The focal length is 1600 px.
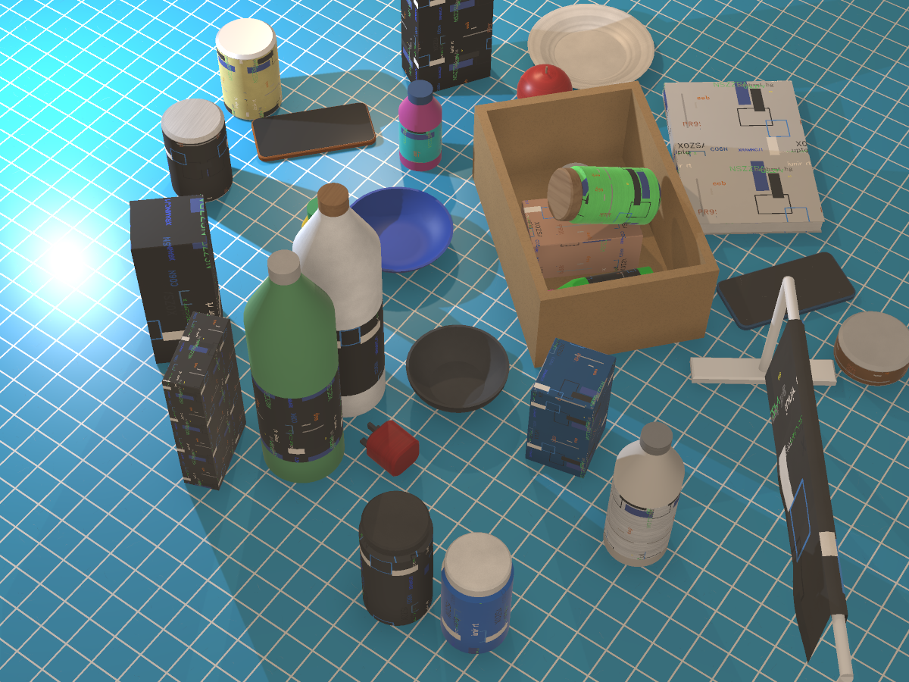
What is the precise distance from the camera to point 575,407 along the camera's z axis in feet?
5.293

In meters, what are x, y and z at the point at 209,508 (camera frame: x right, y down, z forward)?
(-0.257, 0.175, 1.678)

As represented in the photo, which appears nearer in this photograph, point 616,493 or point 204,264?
point 616,493

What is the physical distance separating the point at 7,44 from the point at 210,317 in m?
0.712

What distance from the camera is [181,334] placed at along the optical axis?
175.5 cm

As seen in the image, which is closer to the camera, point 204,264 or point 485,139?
point 204,264

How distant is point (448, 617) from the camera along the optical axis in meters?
1.542

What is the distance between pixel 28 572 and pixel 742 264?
87.9 centimetres

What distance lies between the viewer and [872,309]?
1853 mm

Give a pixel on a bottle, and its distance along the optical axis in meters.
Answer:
[295, 372], 1.541 meters

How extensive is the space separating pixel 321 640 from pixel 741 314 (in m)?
0.617

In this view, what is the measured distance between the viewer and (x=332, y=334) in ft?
5.056

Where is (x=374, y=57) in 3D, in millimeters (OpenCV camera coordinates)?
(-105, -371, 2098)

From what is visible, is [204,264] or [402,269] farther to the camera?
[402,269]

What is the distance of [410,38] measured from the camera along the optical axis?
2.006 meters

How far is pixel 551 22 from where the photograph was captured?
2.122m

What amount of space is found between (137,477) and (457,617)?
0.400 metres

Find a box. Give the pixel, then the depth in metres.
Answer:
(173, 267), 1.665 metres

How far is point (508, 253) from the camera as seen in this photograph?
182.7cm
